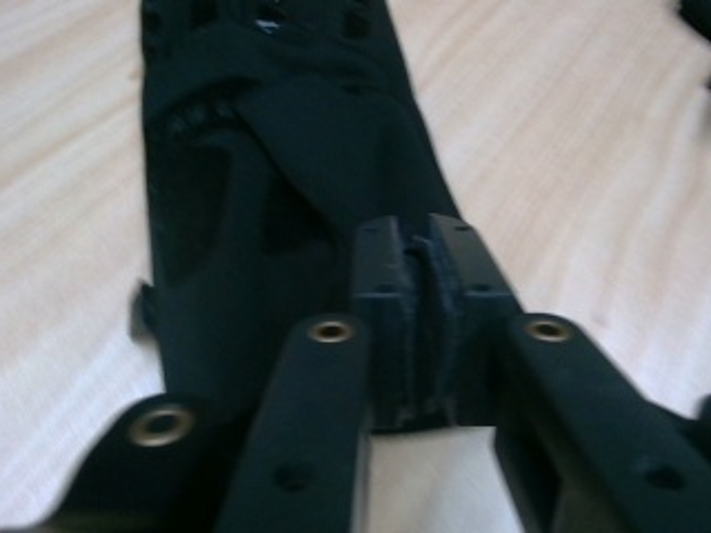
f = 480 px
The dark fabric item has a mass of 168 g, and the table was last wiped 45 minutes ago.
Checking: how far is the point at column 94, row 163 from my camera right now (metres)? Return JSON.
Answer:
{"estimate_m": 0.169}
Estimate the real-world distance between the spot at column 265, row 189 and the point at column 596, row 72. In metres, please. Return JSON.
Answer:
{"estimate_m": 0.148}
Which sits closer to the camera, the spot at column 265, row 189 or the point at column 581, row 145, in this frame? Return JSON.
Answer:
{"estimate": "spot at column 265, row 189"}
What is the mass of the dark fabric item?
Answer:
The dark fabric item has a mass of 168 g.
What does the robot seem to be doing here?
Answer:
It seems to be gripping or picking up a black fabric item with its gripper.
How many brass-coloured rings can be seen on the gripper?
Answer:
There are three brass-coloured rings visible on the gripper.
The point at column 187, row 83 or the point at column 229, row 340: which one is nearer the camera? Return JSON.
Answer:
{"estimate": "point at column 229, row 340"}
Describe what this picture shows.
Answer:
A black gripper is closed around or poised over the end of a dark, fabric-like item lying on a pale wood-grain surface, and the view is somewhat blurry.
